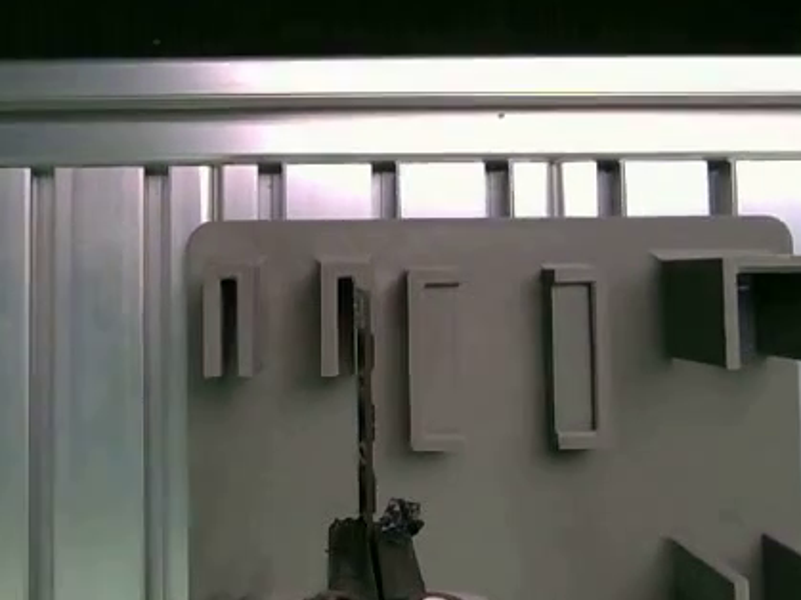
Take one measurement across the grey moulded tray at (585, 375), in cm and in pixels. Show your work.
Real span ~ 20.5 cm
Edges: (190, 448), (800, 448)
Apparent span = 800 - 190 = 610 px
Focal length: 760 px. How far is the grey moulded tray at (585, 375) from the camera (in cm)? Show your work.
Distance from the camera = focal length * real span / apparent span = 760 * 20.5 / 610 = 25.5 cm
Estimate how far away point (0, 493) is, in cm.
25.6
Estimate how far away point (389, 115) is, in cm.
26.5
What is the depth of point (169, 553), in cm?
25.4
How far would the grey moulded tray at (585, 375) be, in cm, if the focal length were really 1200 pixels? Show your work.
Distance from the camera = focal length * real span / apparent span = 1200 * 20.5 / 610 = 40.3 cm
